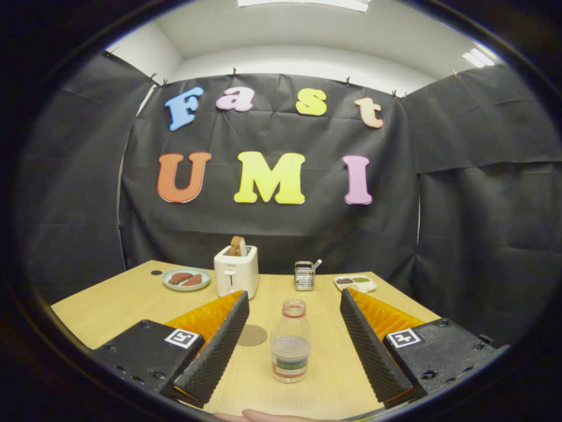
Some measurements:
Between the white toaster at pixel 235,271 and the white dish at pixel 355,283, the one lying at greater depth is the white dish.
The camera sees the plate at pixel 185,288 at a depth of 54 cm.
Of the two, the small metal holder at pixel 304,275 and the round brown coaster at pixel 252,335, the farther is the small metal holder.
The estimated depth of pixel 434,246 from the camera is 80 cm.
